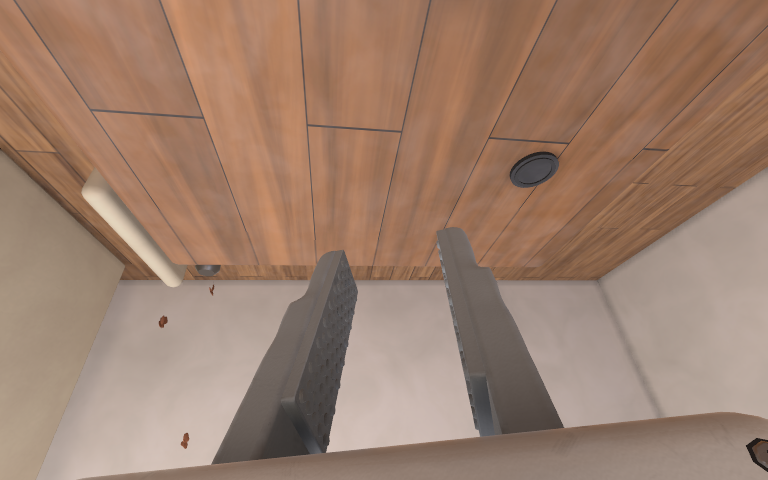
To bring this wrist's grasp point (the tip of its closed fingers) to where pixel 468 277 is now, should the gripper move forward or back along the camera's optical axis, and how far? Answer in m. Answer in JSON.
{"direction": "back", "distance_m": 0.053}

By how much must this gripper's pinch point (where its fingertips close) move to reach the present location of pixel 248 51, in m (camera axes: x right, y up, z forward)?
(-0.107, 0.146, 0.100)

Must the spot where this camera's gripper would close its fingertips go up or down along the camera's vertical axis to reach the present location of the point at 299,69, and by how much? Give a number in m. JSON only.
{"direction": "up", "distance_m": 0.140}

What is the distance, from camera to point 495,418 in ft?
0.20

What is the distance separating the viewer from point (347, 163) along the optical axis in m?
0.35

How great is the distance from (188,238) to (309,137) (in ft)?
0.82

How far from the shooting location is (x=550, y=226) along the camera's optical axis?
474mm

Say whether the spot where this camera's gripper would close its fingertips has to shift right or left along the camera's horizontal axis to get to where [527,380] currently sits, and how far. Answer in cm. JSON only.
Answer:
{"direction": "right", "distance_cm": 2.2}

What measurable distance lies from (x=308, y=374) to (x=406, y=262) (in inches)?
18.08

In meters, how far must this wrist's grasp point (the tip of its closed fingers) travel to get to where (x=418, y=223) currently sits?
0.30

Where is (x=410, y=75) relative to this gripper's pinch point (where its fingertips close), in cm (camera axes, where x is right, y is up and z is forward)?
(1.7, 14.0, 12.4)

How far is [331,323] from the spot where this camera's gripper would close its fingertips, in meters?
0.05

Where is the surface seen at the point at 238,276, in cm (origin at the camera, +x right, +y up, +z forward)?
(-93.5, -23.5, 209.1)

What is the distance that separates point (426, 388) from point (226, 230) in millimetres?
1792

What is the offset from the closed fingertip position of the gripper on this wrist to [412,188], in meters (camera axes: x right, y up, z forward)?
(0.029, 0.065, 0.240)

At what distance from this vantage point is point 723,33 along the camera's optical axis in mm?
258

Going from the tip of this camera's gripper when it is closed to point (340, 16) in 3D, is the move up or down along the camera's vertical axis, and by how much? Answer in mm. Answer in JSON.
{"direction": "up", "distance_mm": 162}

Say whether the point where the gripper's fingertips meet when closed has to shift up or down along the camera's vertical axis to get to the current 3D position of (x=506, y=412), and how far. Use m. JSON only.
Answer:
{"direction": "down", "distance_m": 0.026}

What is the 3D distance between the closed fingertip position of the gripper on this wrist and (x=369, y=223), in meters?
0.29

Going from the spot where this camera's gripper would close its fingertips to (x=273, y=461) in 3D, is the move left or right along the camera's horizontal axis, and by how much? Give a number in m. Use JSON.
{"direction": "left", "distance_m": 0.021}
